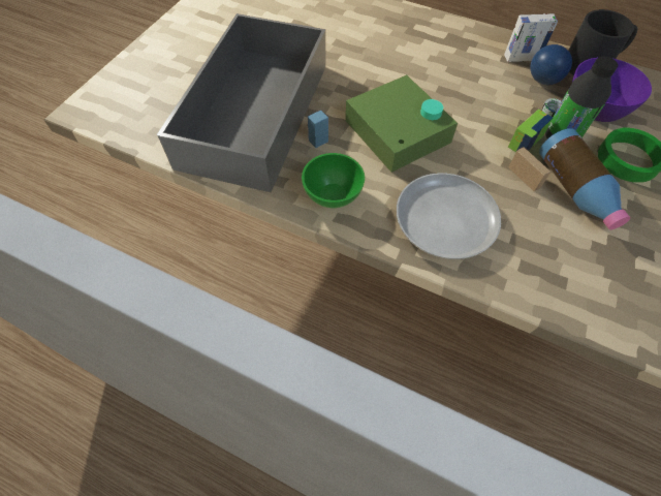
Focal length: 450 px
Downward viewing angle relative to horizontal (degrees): 59°
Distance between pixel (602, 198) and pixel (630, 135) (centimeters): 19.1 cm
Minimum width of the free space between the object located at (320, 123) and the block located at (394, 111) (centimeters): 5.1 cm
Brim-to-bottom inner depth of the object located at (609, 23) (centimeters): 7.8 cm
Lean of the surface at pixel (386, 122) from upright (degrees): 90°
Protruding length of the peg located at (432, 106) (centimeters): 1.2 cm
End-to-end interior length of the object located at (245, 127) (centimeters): 29.6 cm
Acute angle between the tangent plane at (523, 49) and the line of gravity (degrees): 0°
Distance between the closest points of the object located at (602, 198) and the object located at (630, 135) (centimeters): 4.1 cm
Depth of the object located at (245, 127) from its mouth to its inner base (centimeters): 7.1 cm
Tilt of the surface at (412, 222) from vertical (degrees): 90°
